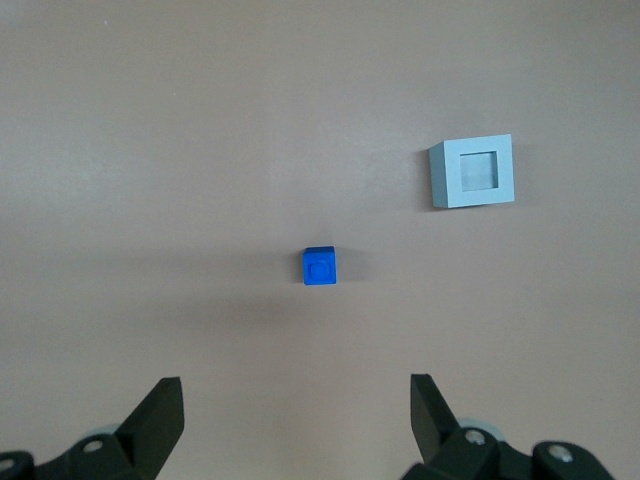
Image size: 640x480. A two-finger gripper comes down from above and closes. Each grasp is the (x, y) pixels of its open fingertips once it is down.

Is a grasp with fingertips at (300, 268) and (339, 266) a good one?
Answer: Yes

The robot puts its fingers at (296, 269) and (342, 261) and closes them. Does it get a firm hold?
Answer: Yes

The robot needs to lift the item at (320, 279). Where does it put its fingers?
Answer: [[298, 266], [342, 265]]

